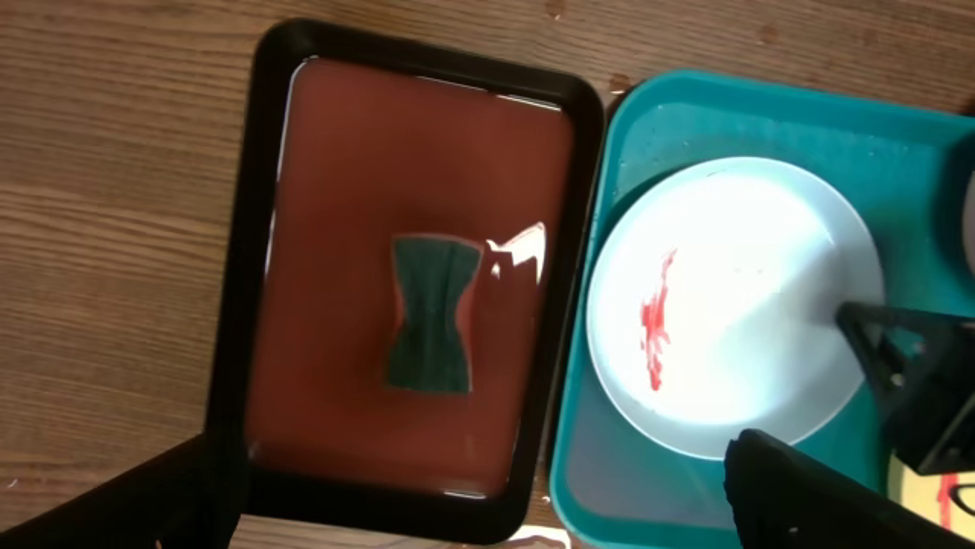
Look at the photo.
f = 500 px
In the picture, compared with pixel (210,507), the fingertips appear higher.
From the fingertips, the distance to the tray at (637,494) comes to 28 cm.
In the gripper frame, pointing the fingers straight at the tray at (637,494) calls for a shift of 10 cm to the right and 21 cm down.
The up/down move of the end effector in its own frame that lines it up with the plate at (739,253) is 5 cm down.
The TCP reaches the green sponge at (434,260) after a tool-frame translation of 3 cm to the left, 4 cm down and 18 cm forward.
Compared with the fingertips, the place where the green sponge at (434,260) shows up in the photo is higher.
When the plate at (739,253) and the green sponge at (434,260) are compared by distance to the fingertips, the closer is the green sponge.
